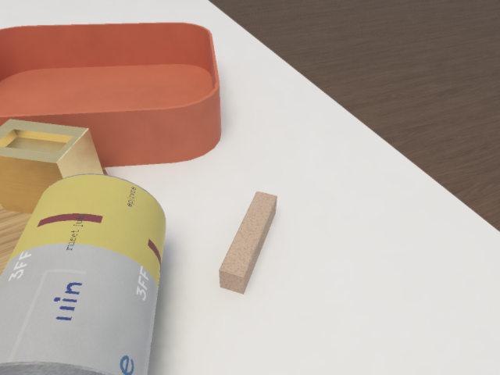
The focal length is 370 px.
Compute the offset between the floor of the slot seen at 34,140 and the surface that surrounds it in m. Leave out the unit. 0.007
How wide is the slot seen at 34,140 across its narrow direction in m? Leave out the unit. 0.021
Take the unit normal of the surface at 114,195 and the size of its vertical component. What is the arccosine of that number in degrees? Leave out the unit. 27
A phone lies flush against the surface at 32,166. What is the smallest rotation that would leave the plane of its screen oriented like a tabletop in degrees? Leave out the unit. 90
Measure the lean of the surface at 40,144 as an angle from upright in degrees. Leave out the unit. 89
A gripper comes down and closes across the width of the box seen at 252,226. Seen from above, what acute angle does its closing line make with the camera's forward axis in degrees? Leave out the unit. 72
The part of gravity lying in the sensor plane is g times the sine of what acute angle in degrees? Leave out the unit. 48
